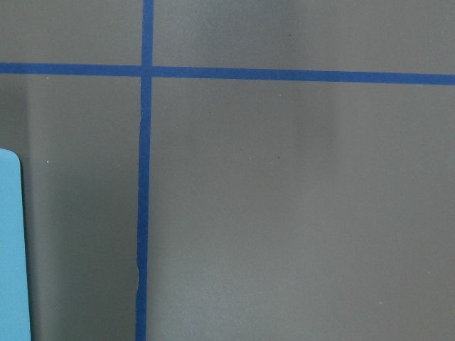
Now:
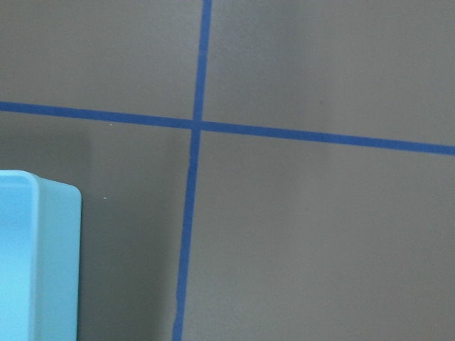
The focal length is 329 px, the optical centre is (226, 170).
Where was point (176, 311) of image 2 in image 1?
[137, 283]
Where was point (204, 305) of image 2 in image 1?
[168, 274]
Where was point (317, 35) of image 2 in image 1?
out of view
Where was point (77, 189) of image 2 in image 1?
[14, 153]
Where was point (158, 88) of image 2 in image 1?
[99, 31]
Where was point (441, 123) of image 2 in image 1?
[429, 53]
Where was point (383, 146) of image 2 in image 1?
[363, 83]
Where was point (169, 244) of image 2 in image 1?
[124, 208]
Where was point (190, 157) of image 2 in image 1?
[142, 109]
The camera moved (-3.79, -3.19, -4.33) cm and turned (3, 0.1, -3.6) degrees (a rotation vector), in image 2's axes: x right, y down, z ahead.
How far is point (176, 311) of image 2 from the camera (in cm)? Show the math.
In image 1: (137, 283)
Lens distortion: small
Corrected for the turn = (137, 283) rotated by (-3, -0.1, 3.6) degrees = (127, 297)
Shift in x = 127 − 176 = -49 px
Pixels from centre = 127 − 226 = -99 px
Depth = (focal length × move right − pixels from centre × move ahead) / shift = (329 × (-3.79) − (-99) × (-4.33)) / (-49) = (-1246.91 − 428.67) / (-49) = -1675.58 / (-49) = 34.2 cm
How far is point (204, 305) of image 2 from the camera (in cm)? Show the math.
In image 1: (168, 274)
Lens distortion: small
Corrected for the turn = (168, 274) rotated by (-3, -0.1, 3.6) degrees = (159, 289)
Shift in x = 159 − 204 = -45 px
Pixels from centre = 159 − 226 = -67 px
Depth = (focal length × move right − pixels from centre × move ahead) / shift = (329 × (-3.79) − (-67) × (-4.33)) / (-45) = (-1246.91 − 290.11) / (-45) = -1537.02 / (-45) = 34.2 cm
